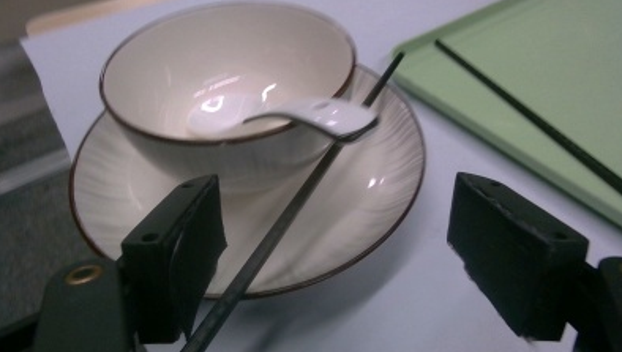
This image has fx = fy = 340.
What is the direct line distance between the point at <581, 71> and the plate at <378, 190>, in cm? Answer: 22.2
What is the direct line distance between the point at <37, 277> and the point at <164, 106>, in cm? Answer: 93.5
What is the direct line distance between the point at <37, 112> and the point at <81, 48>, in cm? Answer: 121.1
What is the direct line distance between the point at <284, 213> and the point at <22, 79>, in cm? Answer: 148.1
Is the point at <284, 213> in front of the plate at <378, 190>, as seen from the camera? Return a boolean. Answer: True
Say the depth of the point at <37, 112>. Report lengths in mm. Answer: 1209
